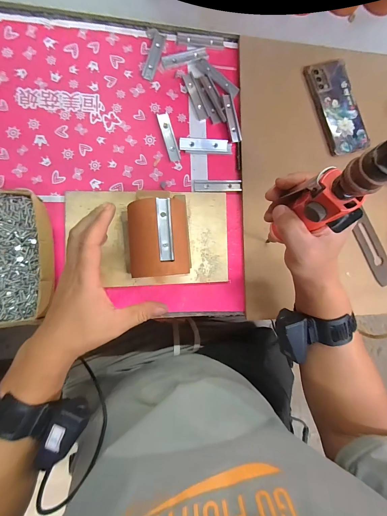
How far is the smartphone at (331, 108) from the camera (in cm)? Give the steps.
Opposite edges: (320, 62), (351, 154)
Physical size across the view ≈ 16.9 cm
Apparent size = √((351 − 320)² + (154 − 62)²) = 97 px
Focal length ≈ 250 px
Depth = focal length × physical size / apparent size = 250 × 16.9 / 97 = 43.6 cm
